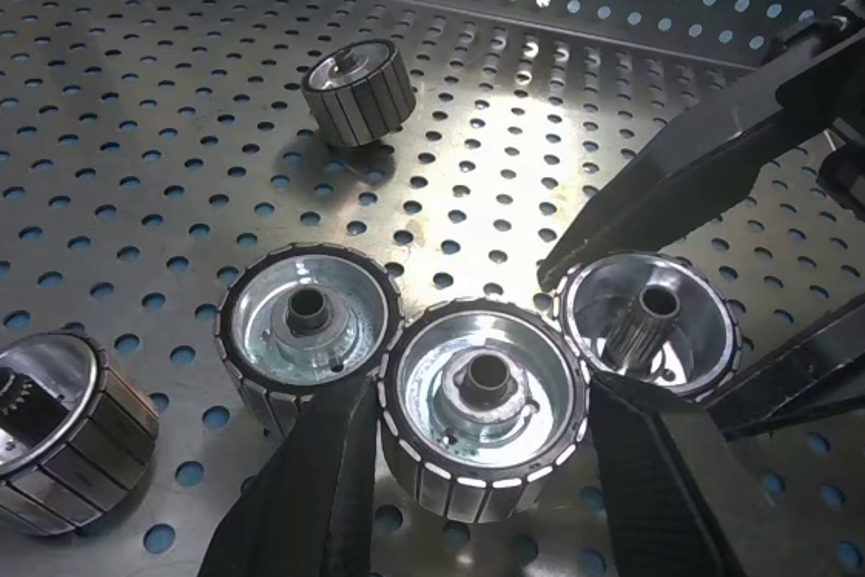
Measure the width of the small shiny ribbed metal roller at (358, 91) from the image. 3.4 cm
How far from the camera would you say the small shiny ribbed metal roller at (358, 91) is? 19.4 cm
